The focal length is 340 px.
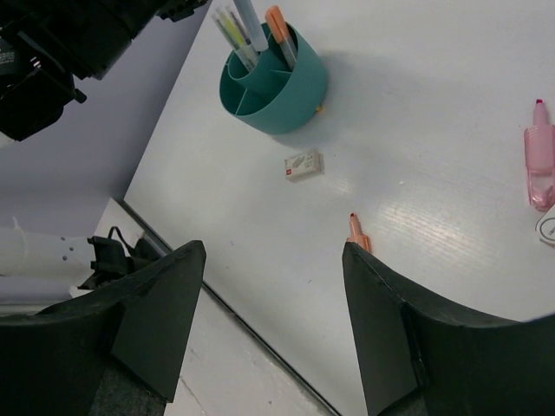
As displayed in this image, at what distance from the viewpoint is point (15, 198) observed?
0.704 meters

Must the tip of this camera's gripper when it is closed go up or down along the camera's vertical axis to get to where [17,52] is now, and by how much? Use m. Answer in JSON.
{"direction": "up", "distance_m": 0.145}

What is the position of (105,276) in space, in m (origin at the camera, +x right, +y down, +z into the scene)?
(-0.290, 0.115, 0.545)

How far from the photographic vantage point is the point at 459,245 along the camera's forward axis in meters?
0.363

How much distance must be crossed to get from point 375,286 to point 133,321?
0.209 ft

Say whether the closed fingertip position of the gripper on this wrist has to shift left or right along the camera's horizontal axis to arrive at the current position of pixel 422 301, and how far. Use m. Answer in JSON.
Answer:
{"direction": "right", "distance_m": 0.039}

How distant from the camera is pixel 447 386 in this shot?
0.193ft

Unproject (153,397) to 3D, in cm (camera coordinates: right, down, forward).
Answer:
(-3.7, 5.4, 9.5)

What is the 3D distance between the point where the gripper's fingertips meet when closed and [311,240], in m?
0.332

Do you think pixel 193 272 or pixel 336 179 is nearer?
pixel 193 272

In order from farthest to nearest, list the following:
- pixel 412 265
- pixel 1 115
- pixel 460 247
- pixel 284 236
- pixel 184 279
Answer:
pixel 284 236 → pixel 412 265 → pixel 460 247 → pixel 1 115 → pixel 184 279

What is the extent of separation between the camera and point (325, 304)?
44.2 cm

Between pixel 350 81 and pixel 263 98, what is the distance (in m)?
0.130

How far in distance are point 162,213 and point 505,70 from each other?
2.052 feet

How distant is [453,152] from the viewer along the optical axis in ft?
1.271

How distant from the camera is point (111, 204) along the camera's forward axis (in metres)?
0.831

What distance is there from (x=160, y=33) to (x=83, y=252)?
0.537m

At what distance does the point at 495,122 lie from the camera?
0.368m

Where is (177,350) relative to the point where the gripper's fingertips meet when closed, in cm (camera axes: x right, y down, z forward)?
(-3.1, 3.1, -3.3)

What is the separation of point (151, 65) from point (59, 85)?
56.0cm

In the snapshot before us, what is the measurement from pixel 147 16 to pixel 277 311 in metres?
0.389

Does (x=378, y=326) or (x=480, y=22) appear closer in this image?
(x=378, y=326)

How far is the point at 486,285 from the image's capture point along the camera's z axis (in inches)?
13.40

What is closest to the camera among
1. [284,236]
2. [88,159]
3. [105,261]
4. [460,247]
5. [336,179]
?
[460,247]

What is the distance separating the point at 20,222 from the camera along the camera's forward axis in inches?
28.63

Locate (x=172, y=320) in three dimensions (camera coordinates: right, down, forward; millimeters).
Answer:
(-37, 37, 110)

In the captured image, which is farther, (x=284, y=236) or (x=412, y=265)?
(x=284, y=236)
